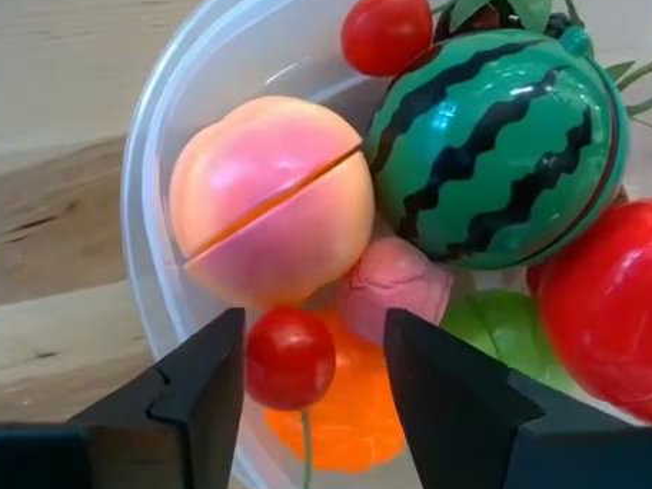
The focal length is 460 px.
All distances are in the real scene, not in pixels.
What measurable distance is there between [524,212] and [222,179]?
66 mm

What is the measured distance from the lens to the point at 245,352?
0.102m

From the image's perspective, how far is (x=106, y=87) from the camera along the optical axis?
126mm

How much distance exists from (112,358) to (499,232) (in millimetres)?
121

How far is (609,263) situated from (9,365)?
0.167 meters

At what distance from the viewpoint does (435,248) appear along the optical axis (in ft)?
0.376

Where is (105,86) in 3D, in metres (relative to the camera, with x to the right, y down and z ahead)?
(-0.062, -0.045, 0.125)

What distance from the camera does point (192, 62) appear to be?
12.8 centimetres

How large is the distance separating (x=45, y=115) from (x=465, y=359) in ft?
0.403

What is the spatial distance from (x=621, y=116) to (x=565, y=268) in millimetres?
37

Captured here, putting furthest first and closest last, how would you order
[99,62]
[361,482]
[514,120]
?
[361,482], [99,62], [514,120]

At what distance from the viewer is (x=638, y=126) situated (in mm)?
196

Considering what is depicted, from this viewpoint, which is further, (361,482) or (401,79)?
(361,482)

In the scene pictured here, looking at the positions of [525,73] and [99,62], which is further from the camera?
[99,62]

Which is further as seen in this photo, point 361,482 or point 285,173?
point 361,482

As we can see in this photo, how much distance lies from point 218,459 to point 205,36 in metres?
0.110

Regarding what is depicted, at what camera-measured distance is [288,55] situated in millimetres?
138

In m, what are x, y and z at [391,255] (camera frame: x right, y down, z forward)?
(0.016, 0.003, 0.116)

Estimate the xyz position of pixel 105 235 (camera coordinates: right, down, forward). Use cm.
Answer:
(-6.7, -0.3, 13.4)

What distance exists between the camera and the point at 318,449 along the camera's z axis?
125 mm

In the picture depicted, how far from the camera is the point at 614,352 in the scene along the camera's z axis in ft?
0.367

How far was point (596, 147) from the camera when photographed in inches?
4.09

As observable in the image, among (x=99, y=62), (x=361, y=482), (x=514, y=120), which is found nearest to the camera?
(x=514, y=120)
